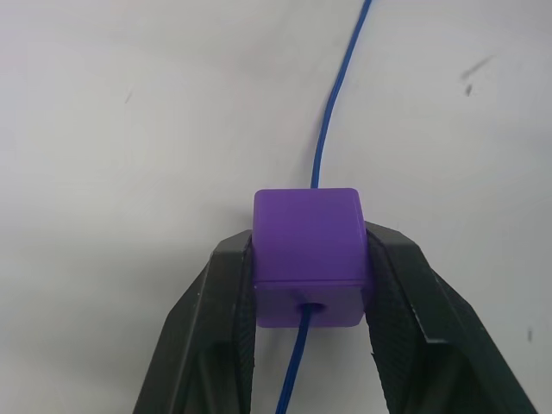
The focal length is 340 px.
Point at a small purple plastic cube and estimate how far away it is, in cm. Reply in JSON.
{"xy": [308, 258], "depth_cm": 8.0}
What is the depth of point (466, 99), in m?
0.136
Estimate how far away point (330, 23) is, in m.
0.151
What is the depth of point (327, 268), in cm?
7.8
